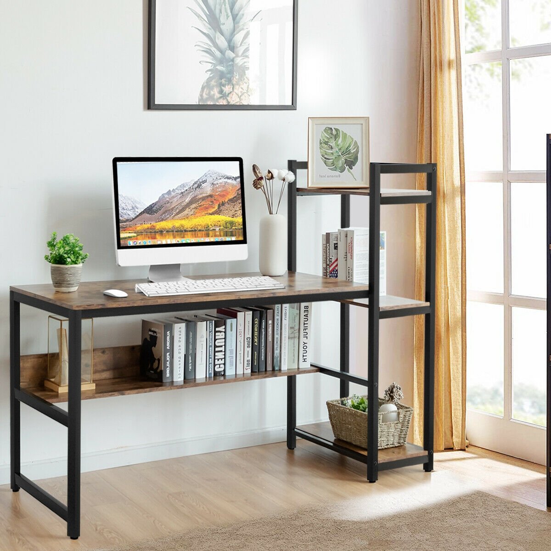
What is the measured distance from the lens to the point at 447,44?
11.7 feet

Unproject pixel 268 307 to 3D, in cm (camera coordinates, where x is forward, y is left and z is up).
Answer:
(328, 3, -13)

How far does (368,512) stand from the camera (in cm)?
278

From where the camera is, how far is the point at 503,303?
3.53 m

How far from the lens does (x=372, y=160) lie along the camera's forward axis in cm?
369

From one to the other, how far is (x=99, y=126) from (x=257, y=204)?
0.73 m

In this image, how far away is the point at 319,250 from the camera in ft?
12.0

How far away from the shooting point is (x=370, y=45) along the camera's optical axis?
145 inches

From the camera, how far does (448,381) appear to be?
11.9 feet

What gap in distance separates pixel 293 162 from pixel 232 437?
1.18 m

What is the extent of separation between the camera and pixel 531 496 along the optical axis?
300 cm

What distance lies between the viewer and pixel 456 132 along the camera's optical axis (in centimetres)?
356

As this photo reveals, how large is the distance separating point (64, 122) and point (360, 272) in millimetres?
1230

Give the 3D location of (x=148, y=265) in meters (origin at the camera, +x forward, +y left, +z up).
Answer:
(3.09, 0.47, 0.04)

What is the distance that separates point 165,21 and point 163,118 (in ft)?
1.18

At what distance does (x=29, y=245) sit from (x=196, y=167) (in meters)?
0.67

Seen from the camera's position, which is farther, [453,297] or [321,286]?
[453,297]

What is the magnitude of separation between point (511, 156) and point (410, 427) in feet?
4.20

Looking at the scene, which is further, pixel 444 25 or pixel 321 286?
pixel 444 25

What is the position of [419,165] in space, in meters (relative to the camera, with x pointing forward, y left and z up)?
(3.10, -0.54, 0.41)
